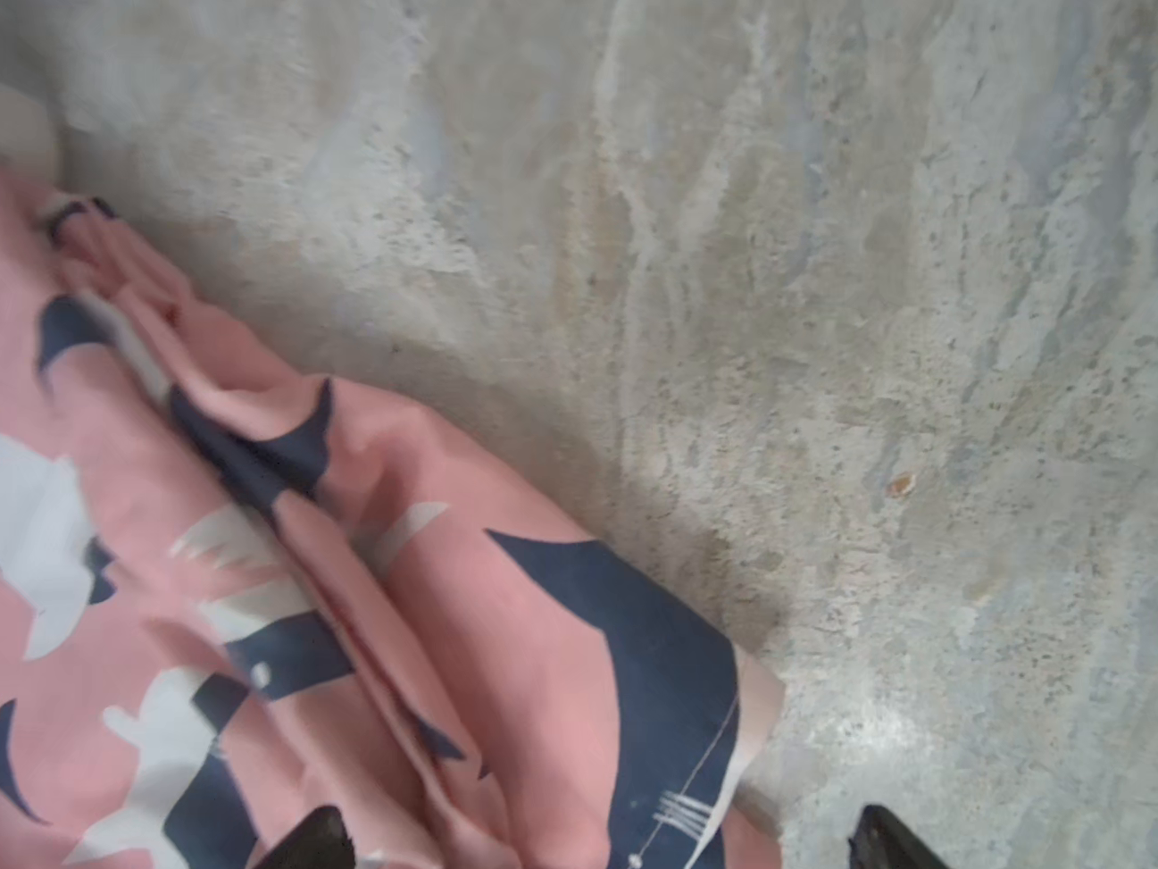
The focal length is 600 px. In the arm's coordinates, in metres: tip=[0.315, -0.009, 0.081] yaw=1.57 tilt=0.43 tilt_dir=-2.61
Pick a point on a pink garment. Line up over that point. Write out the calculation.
Pink garment: at (204, 628)
Where the gripper would land: (622, 716)
Error right in the image ≈ -0.088 m
Error up in the image ≈ 0.021 m
Image right, in the arm's axes = (cos(yaw), sin(yaw)) = (cos(1.57), sin(1.57)) = (0.001, 1.000)
Image up, in the arm's axes = (-sin(yaw), cos(yaw)) = (-1.000, 0.001)
Move = error right · image right + error up · image up = -0.088 · (0.001, 1.000) + 0.021 · (-1.000, 0.001) = (-0.021, -0.088) m
Goal = tip + move = (0.315, -0.009) + (-0.021, -0.088) = (0.294, -0.097) m
Length of the move = √((-0.021)² + (-0.088)²) = 0.090 m
Lined up to begin with (within 0.02 m)? 0.090 ≥ 0.02, so no
